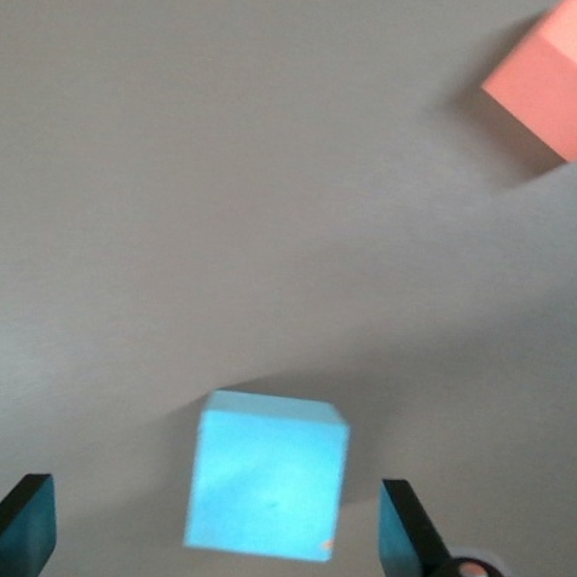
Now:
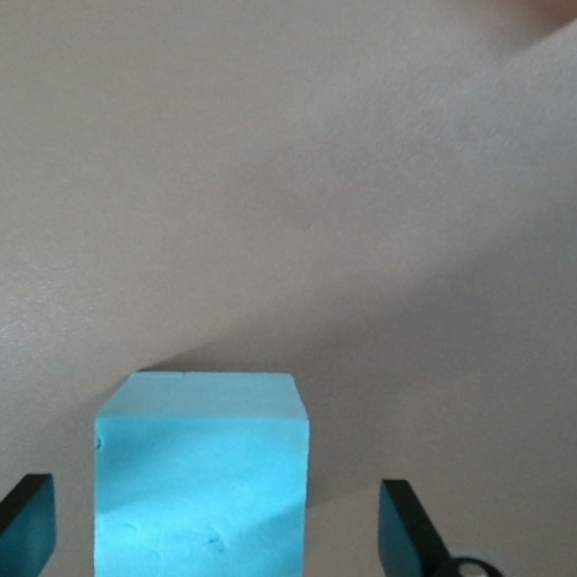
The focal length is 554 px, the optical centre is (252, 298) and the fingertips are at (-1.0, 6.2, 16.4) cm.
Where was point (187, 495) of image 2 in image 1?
[256, 472]
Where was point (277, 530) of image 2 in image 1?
[317, 502]
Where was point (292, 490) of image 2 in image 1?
[331, 474]
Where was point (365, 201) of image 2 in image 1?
[392, 283]
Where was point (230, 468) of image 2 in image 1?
[288, 455]
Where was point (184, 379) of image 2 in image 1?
[254, 397]
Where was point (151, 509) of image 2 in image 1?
[231, 479]
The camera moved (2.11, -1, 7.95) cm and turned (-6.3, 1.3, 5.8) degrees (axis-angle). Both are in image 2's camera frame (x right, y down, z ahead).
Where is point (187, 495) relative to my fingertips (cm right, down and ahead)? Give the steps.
Match in image 1: (256, 472)
Lens distortion: small
Without the rotation = (256, 472) rotated by (6.3, -1.3, -5.8) degrees = (258, 407)
Disparity in y = 407 − 495 = -88 px
Pixels from centre = 407 − 298 = 109 px
Depth = (focal length × move down − pixels from centre × move ahead) ÷ disparity = (554 × (-1) − 109 × 7.95) ÷ (-88) = (-554 − 866.55) ÷ (-88) = -1420.55 ÷ (-88) = 16.1 cm
Right of the camera = (x − centre x) × depth ÷ focal length = (187 − 252) × 16.1 ÷ 554 = -1.9 cm
Down from the camera = (y − centre y) × depth ÷ focal length = (495 − 298) × 16.1 ÷ 554 = 5.7 cm
From the fingertips = (right, down, depth) − fingertips = (-1.9, 5.7, 16.1) − (-1.0, 6.2, 16.4) = (-0.9, -0.5, -0.3) cm
If I closed now, would that point be between the fingertips? yes
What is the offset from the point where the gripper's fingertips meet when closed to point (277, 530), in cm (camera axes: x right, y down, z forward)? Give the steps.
Match in image 1: (317, 502)
Lens distortion: small
Without the rotation = (317, 502) rotated by (6.3, -1.3, -5.8) degrees = (319, 428)
Disparity in y = 428 − 530 = -102 px
Pixels from centre = 428 − 298 = 130 px
Depth = (focal length × move down − pixels from centre × move ahead) ÷ disparity = (554 × (-1) − 130 × 7.95) ÷ (-102) = (-554 − 1033.5) ÷ (-102) = -1587.5 ÷ (-102) = 15.6 cm
Right of the camera = (x − centre x) × depth ÷ focal length = (277 − 252) × 15.6 ÷ 554 = 0.7 cm
Down from the camera = (y − centre y) × depth ÷ focal length = (530 − 298) × 15.6 ÷ 554 = 6.5 cm
From the fingertips = (right, down, depth) − fingertips = (0.7, 6.5, 15.6) − (-1.0, 6.2, 16.4) = (1.7, 0.3, -0.8) cm
If I closed now, would that point be between the fingertips? yes
